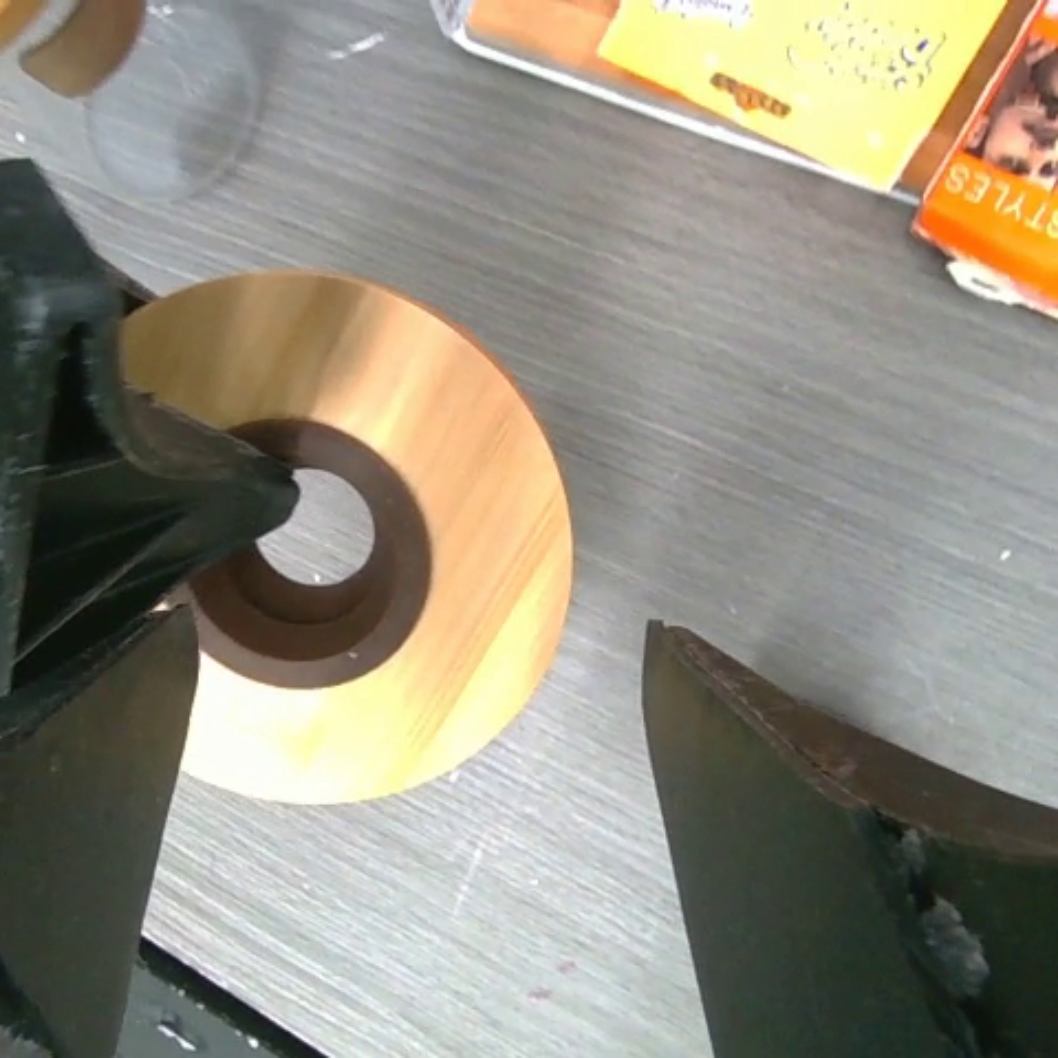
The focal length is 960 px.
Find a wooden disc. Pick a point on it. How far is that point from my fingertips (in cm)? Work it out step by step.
Where the fingertips would meet: at (413, 640), depth ≈ 14.9 cm
Wooden disc: at (371, 673), depth ≈ 21.0 cm
Ahead = object depth − fingertip depth = 21.0 − 14.9 = 6.1 cm
Right of the fingertips ≈ -1.0 cm
Down from the fingertips ≈ 1.4 cm
Distance = √(ahead² + right² + down²) = √(6.1² + (-1.0)² + 1.4²) = 6.3 cm
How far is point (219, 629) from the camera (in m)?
0.219
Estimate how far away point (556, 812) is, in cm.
36.1
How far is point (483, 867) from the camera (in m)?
0.367
